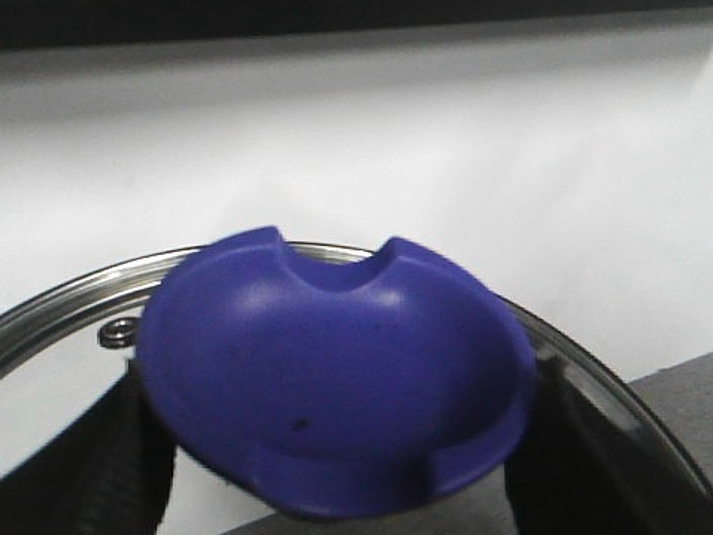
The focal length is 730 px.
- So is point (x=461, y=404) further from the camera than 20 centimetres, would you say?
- No.
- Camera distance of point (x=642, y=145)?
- 0.462 metres from the camera.
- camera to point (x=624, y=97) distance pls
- Roughly 0.434 metres from the viewpoint.
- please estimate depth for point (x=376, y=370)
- Its depth is about 0.123 metres.
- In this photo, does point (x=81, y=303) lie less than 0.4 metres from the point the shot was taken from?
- Yes.
